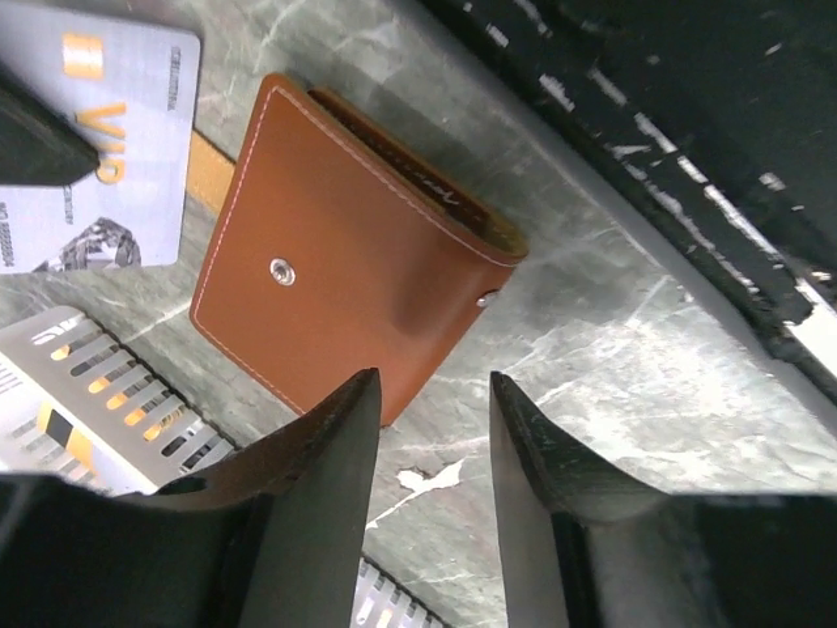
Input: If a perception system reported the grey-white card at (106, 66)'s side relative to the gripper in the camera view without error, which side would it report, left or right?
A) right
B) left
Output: B)
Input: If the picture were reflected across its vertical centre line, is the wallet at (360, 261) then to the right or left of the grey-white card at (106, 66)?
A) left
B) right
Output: A)
